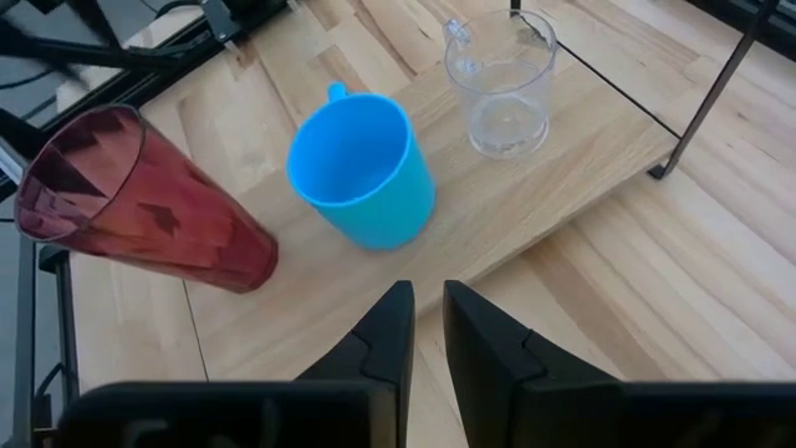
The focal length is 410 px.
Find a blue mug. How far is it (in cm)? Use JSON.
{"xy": [357, 169], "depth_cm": 33.6}
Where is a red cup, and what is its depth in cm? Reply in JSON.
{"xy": [117, 199], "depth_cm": 21.8}
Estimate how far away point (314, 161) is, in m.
0.294
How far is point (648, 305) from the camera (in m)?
0.294
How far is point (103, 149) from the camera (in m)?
0.265
